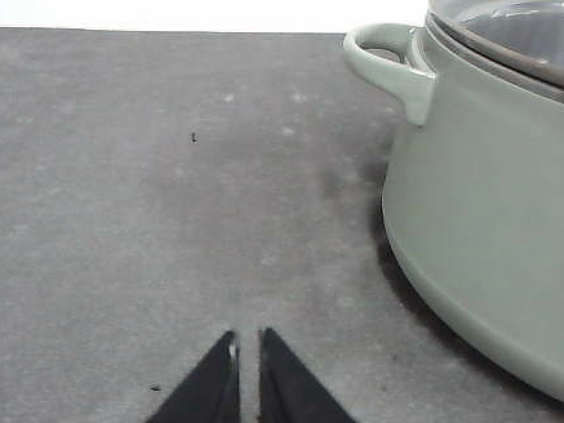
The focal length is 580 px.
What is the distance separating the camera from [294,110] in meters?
0.523

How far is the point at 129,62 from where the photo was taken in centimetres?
61.0

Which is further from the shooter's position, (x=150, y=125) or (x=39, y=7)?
(x=39, y=7)

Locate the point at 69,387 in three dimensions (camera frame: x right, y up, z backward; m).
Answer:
(-0.094, -0.078, -0.258)

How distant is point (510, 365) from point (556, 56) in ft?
0.631

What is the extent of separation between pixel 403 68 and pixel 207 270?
0.153 m

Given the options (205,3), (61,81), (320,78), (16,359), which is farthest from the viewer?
(205,3)

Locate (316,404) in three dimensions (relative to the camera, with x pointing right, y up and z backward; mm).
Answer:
(6, -31, -95)

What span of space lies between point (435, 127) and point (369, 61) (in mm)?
42

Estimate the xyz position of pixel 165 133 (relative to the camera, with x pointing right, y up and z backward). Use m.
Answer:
(-0.095, 0.064, -0.473)

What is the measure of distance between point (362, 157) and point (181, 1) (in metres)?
0.365

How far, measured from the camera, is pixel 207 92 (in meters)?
0.551

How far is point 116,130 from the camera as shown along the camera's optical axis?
1.546 feet

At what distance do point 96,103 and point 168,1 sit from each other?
0.234 m

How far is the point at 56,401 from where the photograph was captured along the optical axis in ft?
0.822

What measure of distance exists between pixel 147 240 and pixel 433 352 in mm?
173

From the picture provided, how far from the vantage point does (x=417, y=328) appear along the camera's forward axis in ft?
0.983

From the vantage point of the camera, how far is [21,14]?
26.70 inches

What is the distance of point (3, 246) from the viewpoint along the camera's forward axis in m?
0.337

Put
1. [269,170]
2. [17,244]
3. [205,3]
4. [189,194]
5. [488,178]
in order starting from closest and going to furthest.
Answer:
1. [488,178]
2. [17,244]
3. [189,194]
4. [269,170]
5. [205,3]

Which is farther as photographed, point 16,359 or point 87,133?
point 87,133

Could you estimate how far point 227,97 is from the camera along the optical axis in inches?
21.28
